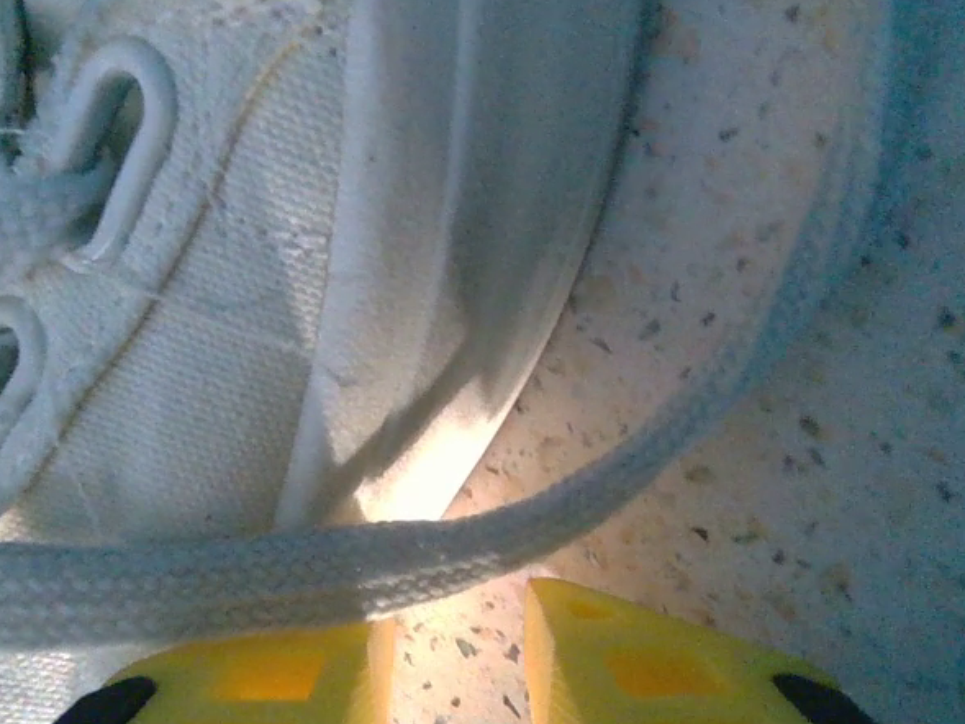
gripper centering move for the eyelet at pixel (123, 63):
5.9 cm left; 7.2 cm up
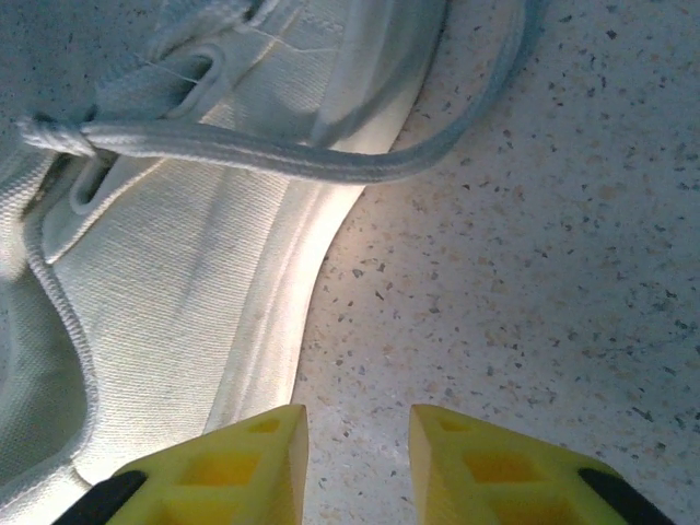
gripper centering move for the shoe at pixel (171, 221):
5.0 cm left; 3.3 cm up
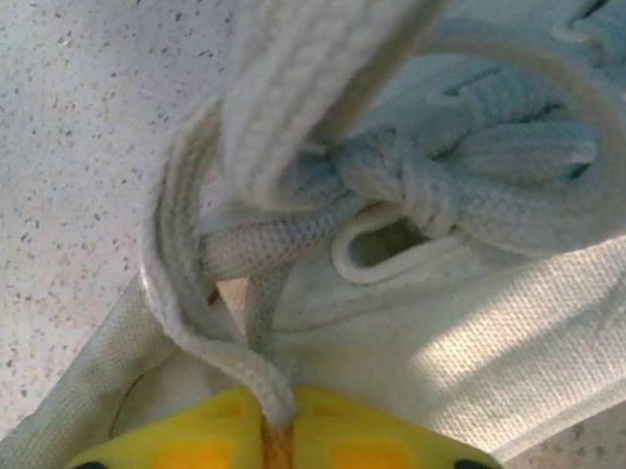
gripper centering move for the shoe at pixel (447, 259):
3.0 cm right; 2.8 cm up
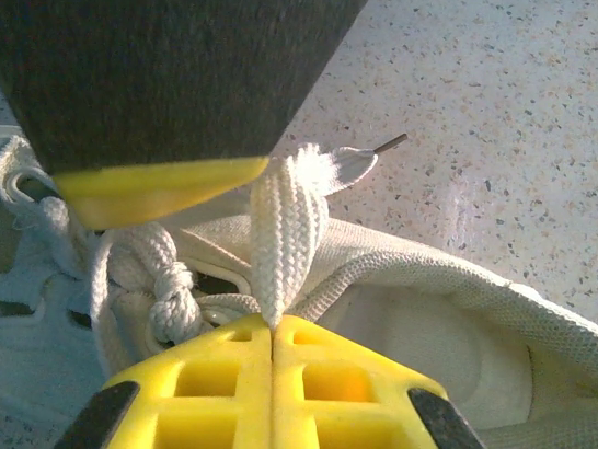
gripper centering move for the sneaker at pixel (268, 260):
0.1 cm left; 1.9 cm up
